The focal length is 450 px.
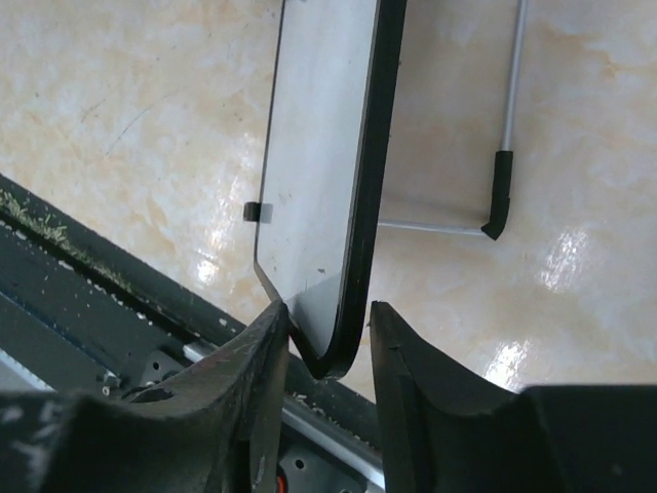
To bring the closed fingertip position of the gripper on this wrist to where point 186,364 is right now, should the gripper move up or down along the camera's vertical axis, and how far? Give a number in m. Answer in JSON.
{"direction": "down", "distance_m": 0.072}

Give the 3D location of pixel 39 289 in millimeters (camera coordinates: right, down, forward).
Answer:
(-269, 40, 420)

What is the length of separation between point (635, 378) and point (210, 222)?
30.0 centimetres

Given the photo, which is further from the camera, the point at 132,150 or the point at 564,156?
the point at 132,150

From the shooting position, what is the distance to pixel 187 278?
0.359 meters

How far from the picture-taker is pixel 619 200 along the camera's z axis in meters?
0.242

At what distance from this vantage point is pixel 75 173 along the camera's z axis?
397 mm

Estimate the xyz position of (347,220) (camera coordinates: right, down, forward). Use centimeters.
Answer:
(0.5, -0.6, 10.8)

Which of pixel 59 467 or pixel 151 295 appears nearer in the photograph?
pixel 59 467

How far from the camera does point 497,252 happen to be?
0.269 m

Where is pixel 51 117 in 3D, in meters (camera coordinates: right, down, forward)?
(-0.248, -0.115, 0.404)

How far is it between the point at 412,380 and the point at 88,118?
0.401m

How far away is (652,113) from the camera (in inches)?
9.17

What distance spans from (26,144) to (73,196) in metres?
0.076

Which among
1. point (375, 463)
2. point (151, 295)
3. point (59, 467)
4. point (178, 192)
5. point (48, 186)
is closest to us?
point (59, 467)

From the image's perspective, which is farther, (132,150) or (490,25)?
(132,150)

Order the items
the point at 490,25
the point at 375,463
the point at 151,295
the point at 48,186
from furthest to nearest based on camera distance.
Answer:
the point at 48,186
the point at 151,295
the point at 375,463
the point at 490,25

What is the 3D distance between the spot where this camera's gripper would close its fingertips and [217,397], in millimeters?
81

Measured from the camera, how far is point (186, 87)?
34.6 centimetres

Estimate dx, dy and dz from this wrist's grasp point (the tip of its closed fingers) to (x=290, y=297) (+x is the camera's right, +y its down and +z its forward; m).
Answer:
(-0.015, -0.003, 0.013)

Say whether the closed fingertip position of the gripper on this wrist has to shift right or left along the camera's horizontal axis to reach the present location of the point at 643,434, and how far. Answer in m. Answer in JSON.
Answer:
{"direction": "right", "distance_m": 0.022}

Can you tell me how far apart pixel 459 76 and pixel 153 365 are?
317 millimetres

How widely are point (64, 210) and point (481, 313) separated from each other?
0.365 meters

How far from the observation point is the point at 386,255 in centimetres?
29.5

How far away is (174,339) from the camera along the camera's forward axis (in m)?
0.364

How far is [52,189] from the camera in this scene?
1.344 feet

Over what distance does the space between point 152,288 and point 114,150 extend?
0.394ft
